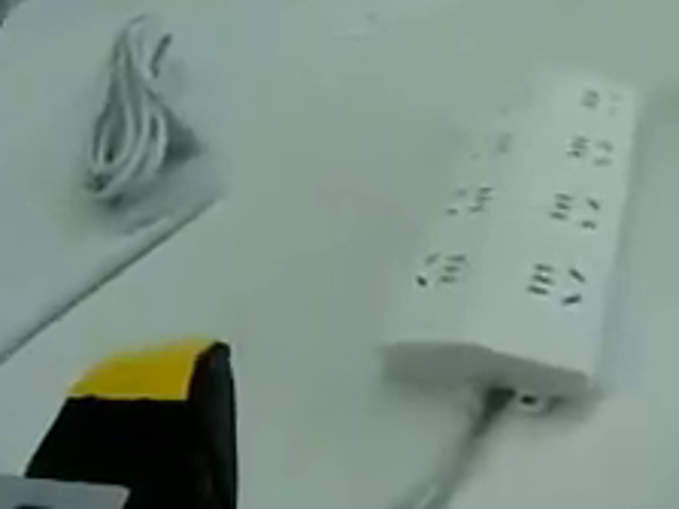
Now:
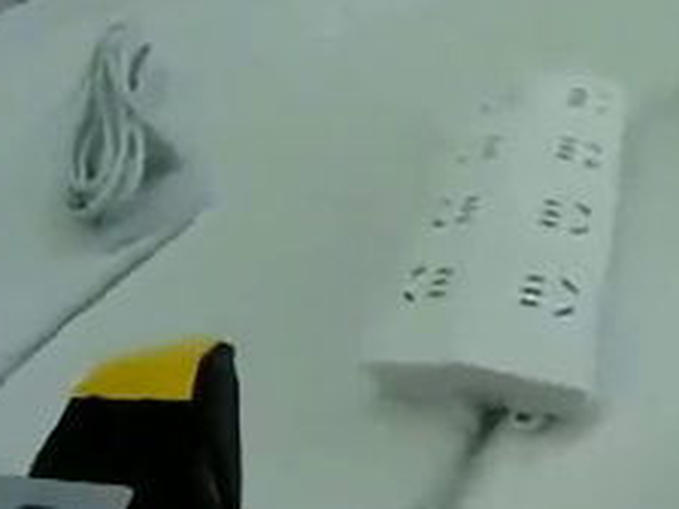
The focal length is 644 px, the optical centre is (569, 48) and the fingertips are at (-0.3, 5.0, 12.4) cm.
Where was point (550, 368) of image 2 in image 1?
[555, 352]
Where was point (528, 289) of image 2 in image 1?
[538, 277]
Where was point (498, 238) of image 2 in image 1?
[510, 229]
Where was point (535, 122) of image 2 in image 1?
[548, 121]
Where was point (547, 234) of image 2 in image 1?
[557, 226]
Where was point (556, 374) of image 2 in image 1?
[561, 357]
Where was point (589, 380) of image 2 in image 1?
[593, 364]
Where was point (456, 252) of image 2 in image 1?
[468, 241]
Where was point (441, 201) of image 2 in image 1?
[455, 192]
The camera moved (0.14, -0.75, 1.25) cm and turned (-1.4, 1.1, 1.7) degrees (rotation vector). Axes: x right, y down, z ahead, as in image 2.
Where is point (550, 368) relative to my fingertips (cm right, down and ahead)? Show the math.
Match in image 1: (555, 352)
Lens distortion: too large to triangulate
Depth ≈ 21.7 cm
Right of the camera ≈ -0.7 cm
Down from the camera ≈ 11.8 cm
From the fingertips = (right, down, depth) − fingertips = (-0.7, 11.8, 21.7) − (-0.3, 5.0, 12.4) = (-0.4, 6.8, 9.3) cm
Would closing now pinch that exact spot? no
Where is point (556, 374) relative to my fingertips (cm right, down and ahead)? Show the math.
Match in image 1: (561, 357)
Lens distortion: too large to triangulate
Depth ≈ 21.6 cm
Right of the camera ≈ -0.5 cm
Down from the camera ≈ 12.0 cm
From the fingertips = (right, down, depth) − fingertips = (-0.5, 12.0, 21.6) − (-0.3, 5.0, 12.4) = (-0.2, 7.0, 9.2) cm
Would closing now pinch that exact spot? no
